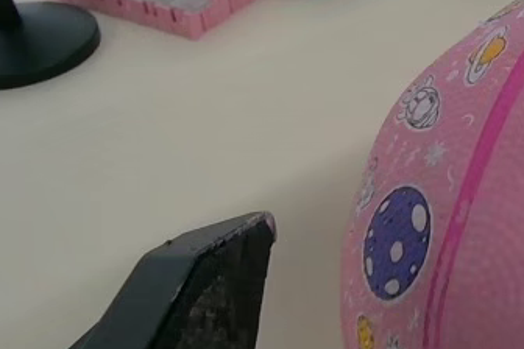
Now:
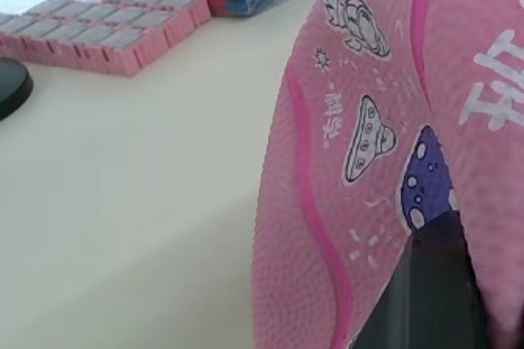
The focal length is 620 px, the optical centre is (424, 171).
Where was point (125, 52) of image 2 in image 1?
[193, 15]
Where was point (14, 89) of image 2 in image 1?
[85, 40]
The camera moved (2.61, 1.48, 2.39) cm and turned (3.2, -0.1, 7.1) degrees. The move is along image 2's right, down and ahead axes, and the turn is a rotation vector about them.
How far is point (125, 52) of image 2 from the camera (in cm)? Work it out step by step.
Same point in image 1: (193, 15)
Lens distortion: small
Corrected for the turn = (193, 15) rotated by (-3.2, 0.1, -7.1) degrees = (182, 81)
Disparity in x = 182 − 125 = 57 px
Pixels from centre = 182 − 424 = -242 px
Depth = (focal length × move right − pixels from centre × move ahead) ÷ disparity = (620 × 2.61 − (-242) × 2.39) ÷ 57 = (1618.2 − (-578.38)) ÷ 57 = 2196.58 ÷ 57 = 38.5 cm
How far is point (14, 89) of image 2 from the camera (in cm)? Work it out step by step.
Same point in image 1: (85, 40)
Lens distortion: too large to triangulate
Depth ≈ 37.0 cm
